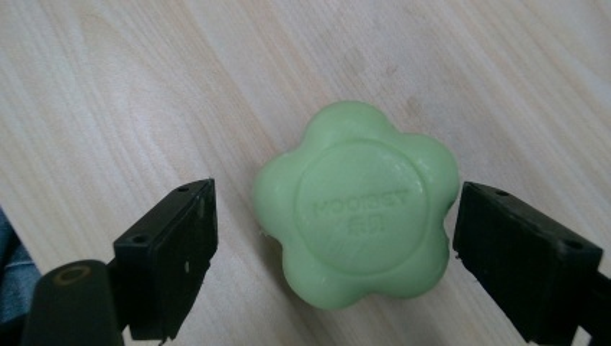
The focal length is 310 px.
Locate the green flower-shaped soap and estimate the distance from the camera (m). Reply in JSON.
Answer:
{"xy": [358, 203], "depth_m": 0.090}

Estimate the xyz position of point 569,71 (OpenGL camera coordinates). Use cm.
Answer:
(10.8, 4.1, -12.7)

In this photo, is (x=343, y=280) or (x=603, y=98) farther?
(x=603, y=98)

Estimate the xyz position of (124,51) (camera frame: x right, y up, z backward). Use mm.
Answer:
(-74, 50, -127)

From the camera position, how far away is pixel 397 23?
0.419ft

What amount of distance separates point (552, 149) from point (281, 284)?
0.122m

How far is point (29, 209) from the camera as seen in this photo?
0.412 feet

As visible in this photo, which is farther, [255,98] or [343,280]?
[255,98]

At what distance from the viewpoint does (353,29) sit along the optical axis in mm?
128

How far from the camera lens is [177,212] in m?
0.073

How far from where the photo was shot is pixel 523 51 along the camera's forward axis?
0.127 metres

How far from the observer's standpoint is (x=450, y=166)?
9.3 cm

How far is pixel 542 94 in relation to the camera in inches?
4.99

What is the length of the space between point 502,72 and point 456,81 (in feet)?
0.064

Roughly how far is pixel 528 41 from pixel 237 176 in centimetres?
13.1

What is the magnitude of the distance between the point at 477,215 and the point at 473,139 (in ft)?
0.177

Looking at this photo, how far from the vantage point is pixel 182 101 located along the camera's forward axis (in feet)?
0.416

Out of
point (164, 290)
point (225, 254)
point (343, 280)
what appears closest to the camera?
point (164, 290)
